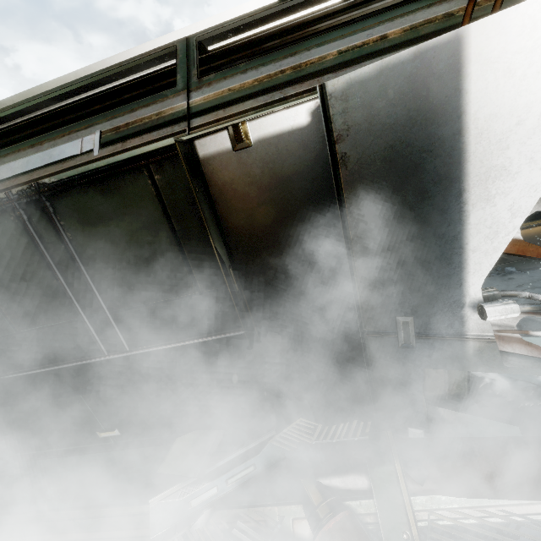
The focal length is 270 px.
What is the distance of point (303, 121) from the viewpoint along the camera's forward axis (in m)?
1.78

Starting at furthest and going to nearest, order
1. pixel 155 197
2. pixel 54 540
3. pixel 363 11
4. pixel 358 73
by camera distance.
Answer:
pixel 363 11, pixel 54 540, pixel 155 197, pixel 358 73

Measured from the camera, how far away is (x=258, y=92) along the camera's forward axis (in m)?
1.94

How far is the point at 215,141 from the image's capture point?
1.91 meters

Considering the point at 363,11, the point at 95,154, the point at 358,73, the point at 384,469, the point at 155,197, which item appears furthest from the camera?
the point at 363,11

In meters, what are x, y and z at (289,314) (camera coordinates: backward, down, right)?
(-2.40, 0.39, 0.17)

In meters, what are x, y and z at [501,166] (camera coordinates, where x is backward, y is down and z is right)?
(-1.28, -0.49, 1.09)

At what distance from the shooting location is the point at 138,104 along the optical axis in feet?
7.35

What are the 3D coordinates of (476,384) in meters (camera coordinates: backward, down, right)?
(-2.50, 1.05, 1.90)

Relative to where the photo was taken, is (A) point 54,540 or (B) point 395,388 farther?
(A) point 54,540

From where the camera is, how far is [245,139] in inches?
73.8

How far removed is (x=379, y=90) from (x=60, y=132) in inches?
103

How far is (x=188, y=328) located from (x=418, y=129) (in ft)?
6.77

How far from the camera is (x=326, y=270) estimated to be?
217 cm

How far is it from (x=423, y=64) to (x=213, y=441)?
305 cm

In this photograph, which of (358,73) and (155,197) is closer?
(358,73)

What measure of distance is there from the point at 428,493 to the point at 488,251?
175cm

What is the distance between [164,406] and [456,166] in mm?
2989

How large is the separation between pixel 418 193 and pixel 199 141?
1.47 metres

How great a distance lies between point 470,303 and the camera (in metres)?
1.60

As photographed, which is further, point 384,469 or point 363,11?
point 363,11

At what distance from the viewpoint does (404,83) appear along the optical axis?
1284 mm

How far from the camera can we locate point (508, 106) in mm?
1182
